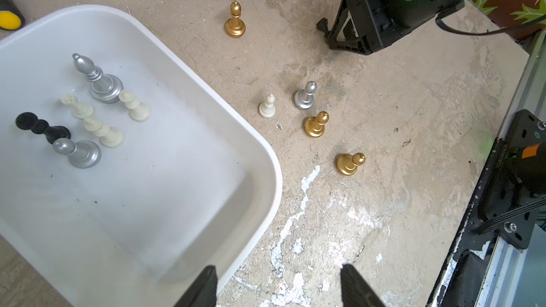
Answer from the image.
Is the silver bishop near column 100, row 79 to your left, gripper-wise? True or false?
true
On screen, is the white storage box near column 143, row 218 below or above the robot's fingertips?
above
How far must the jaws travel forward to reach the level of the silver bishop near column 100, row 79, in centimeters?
~16.1 cm
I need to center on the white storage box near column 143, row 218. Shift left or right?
left
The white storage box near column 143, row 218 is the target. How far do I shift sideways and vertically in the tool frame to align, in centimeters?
left: 13.3 cm, down: 6.4 cm
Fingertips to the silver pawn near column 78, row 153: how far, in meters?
~0.221 m
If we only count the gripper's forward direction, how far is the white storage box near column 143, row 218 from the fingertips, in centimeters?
~10.4 cm
